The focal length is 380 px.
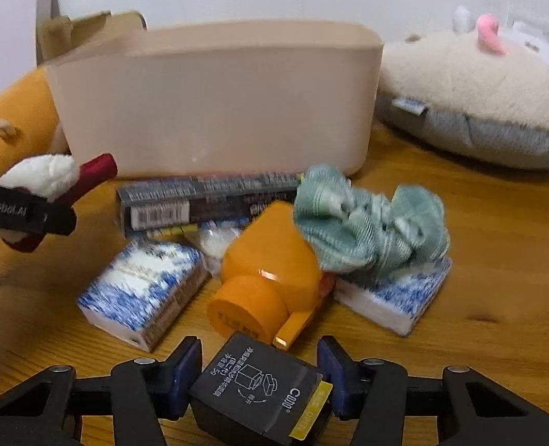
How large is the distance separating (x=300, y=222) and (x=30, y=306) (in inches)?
7.09

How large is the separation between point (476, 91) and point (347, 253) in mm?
229

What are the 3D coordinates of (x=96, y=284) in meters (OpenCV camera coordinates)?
(-0.098, 0.033, 0.196)

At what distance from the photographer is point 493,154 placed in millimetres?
313

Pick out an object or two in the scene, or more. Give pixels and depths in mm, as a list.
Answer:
- orange bottle (267,280): 177 mm
- small black box (262,403): 99 mm

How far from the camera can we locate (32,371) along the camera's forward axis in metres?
0.17

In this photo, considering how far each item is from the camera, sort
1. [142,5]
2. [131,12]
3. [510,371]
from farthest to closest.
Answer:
[142,5] > [131,12] > [510,371]

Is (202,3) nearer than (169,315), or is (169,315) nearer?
(169,315)

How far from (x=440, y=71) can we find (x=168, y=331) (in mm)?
313

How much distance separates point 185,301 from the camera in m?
0.21

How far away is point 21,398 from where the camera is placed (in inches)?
2.62

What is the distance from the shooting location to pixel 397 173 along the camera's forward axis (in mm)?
339

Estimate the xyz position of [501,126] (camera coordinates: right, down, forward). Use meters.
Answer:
(0.197, -0.088, 0.287)

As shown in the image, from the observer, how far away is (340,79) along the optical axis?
25.9 centimetres

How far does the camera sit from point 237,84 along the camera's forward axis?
26.4cm

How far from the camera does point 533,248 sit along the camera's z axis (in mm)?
250

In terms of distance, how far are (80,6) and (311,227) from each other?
2.226 ft

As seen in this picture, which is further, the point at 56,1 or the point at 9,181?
the point at 56,1
